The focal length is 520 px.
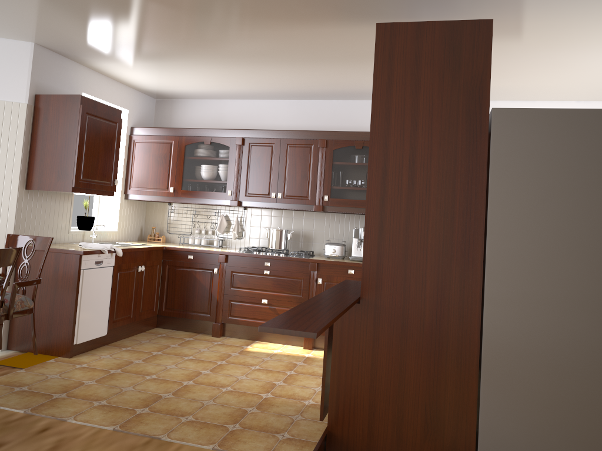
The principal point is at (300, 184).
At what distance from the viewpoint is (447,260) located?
8.12 feet

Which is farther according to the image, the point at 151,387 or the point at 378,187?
the point at 151,387

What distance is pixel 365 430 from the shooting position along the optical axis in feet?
8.21

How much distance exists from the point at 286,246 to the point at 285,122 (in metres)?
1.36

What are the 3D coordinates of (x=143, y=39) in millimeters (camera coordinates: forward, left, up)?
(3933, 1194, 1098)

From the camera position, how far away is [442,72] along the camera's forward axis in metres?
2.56

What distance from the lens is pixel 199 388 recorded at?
344cm

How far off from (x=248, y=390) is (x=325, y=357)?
40.2 inches

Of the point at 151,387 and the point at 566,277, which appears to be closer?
the point at 566,277

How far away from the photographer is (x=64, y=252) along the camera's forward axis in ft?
13.1

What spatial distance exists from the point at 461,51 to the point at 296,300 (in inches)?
116

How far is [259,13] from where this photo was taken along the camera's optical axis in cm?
329

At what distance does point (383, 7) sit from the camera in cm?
308

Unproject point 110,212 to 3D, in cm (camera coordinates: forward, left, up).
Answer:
(544, 200, -30)

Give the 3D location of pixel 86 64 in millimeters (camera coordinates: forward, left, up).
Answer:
(4753, 1965, 1090)

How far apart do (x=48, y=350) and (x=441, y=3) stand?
3714mm

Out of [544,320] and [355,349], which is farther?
[355,349]

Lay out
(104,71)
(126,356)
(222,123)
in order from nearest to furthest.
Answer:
(126,356), (104,71), (222,123)

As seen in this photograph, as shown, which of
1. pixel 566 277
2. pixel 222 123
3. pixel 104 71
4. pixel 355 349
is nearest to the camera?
pixel 566 277

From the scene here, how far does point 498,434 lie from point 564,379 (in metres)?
0.39

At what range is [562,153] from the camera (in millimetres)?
2386

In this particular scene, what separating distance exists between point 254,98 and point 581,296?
4.04 m

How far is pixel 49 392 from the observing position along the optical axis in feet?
10.4
